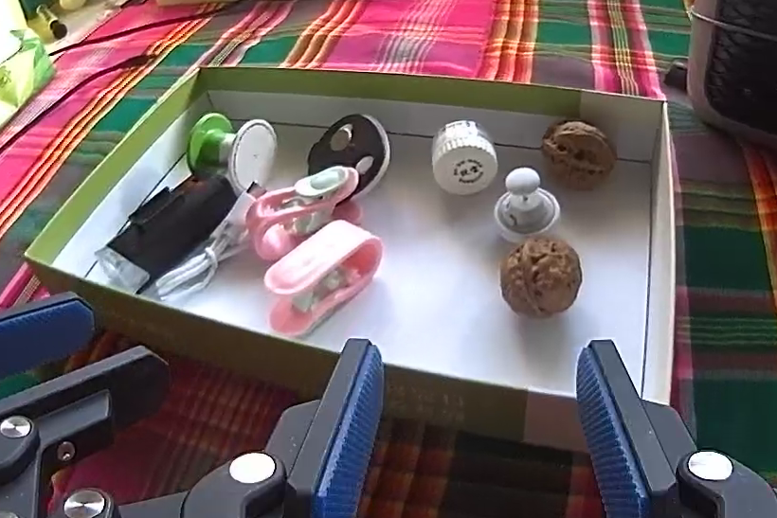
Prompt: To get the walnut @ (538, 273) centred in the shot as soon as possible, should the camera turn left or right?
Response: Right

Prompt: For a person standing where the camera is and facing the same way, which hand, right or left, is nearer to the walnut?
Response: Right

